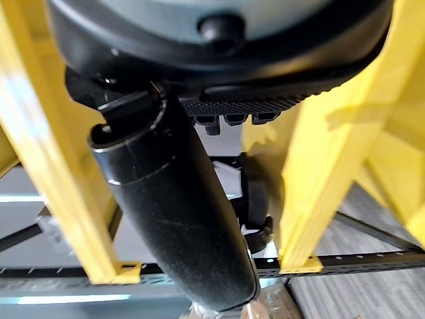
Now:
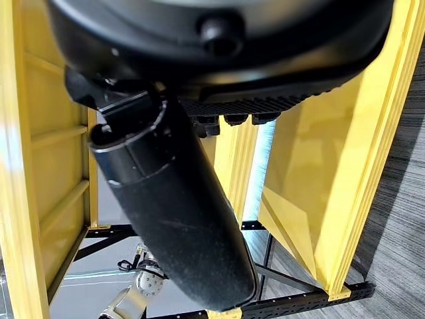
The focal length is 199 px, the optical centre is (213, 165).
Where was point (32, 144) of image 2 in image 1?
[41, 44]
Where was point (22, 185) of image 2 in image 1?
[44, 111]
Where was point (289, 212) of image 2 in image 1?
[390, 150]
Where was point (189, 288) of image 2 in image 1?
on the gripper
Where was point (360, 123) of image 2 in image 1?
out of view
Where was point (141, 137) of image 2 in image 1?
on the gripper
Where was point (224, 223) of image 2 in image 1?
on the gripper
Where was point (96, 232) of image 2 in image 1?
hidden
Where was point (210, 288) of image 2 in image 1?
on the gripper
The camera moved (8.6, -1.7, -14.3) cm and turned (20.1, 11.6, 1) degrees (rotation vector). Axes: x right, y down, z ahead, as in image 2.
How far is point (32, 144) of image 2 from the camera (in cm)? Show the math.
Same point in image 1: (41, 44)
Lens distortion: small
Without the rotation = (41, 44) rotated by (-20.1, -11.6, -1) degrees = (-11, 114)
Shift in x = -11 - 32 = -43 px
Pixels from centre = -11 - 213 = -224 px
Depth = (focal length * move right - pixels from centre * move ahead) / shift = (199 * 8.6 - (-224) * (-14.3)) / (-43) = (1711.4 - 3203.2) / (-43) = -1491.8 / (-43) = 34.7 cm
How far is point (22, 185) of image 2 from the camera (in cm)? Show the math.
Same point in image 1: (44, 111)
Lens distortion: small
Without the rotation = (44, 111) rotated by (-20.1, -11.6, -1) degrees = (-33, 182)
Shift in x = -33 - 22 = -55 px
Pixels from centre = -33 - 213 = -246 px
Depth = (focal length * move right - pixels from centre * move ahead) / shift = (199 * 8.6 - (-246) * (-14.3)) / (-55) = (1711.4 - 3517.8) / (-55) = -1806.4 / (-55) = 32.8 cm
